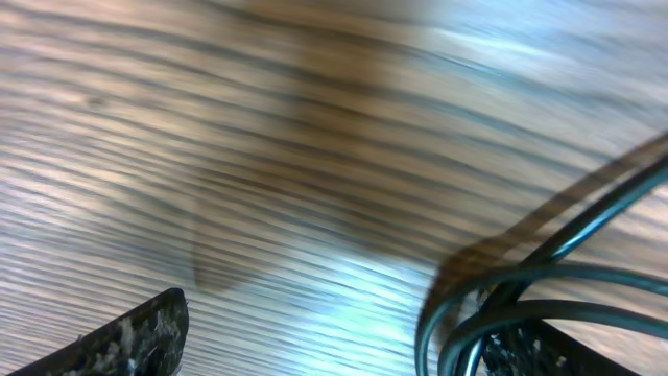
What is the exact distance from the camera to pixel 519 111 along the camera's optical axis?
7.8 cm

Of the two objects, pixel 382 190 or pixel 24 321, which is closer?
pixel 382 190

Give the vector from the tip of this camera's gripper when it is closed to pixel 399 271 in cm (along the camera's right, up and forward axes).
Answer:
(1.9, 1.0, 0.0)

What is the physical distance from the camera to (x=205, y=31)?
0.08 meters

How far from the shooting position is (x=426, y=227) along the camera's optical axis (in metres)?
0.09

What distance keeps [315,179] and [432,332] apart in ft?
0.19

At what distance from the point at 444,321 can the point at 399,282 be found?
0.02 meters

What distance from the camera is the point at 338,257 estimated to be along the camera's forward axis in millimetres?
96

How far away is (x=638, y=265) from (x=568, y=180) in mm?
32

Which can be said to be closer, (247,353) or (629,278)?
(629,278)

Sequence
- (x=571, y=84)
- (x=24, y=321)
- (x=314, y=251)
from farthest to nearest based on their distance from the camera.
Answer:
(x=24, y=321), (x=314, y=251), (x=571, y=84)

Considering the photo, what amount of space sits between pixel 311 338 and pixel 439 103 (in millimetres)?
80

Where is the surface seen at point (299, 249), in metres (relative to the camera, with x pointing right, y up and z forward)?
(-0.010, -0.017, 0.097)

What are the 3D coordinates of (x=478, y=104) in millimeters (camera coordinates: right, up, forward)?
(33, 19, 79)

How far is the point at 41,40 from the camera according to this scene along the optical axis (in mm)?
86

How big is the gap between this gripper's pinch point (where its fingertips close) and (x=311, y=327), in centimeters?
1.5

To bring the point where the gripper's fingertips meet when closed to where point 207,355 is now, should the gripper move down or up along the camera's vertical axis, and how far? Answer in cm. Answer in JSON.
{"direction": "down", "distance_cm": 2.3}

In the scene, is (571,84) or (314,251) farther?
(314,251)

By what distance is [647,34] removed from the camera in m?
0.07

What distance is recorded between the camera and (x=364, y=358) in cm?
10.8

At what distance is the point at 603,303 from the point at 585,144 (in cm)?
4.6

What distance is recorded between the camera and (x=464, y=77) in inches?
3.04

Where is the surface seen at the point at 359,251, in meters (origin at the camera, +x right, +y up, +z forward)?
(0.007, -0.017, 0.095)

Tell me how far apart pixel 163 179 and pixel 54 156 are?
3.3 centimetres

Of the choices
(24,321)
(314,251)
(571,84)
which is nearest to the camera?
(571,84)

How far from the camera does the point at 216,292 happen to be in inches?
4.16

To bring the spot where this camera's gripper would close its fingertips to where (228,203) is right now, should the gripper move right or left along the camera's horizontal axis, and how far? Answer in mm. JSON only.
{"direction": "left", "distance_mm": 29}
